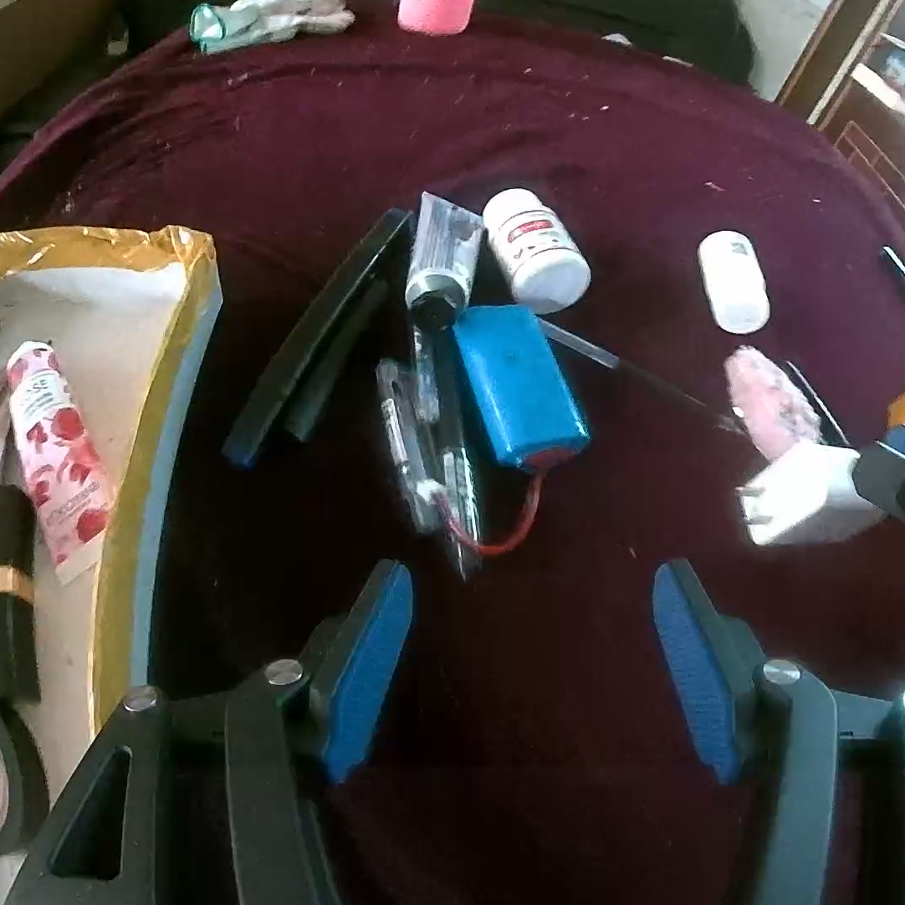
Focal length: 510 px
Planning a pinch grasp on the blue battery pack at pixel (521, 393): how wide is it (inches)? About 1.4 inches
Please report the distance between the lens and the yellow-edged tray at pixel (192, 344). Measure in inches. About 6.1 inches
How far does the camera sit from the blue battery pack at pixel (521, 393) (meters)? About 0.183 meters
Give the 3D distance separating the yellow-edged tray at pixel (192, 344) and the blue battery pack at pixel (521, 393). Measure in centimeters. About 12.3 centimeters
